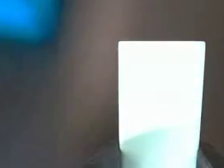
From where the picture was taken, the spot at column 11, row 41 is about 22 cm away.
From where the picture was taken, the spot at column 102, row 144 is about 20 cm away.
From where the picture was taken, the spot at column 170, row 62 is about 9 cm away.
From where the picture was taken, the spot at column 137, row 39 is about 22 cm away.
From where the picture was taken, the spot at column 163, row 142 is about 9 cm away.
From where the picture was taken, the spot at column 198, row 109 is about 9 cm away.
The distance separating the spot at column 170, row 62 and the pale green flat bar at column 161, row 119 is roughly 2 cm.
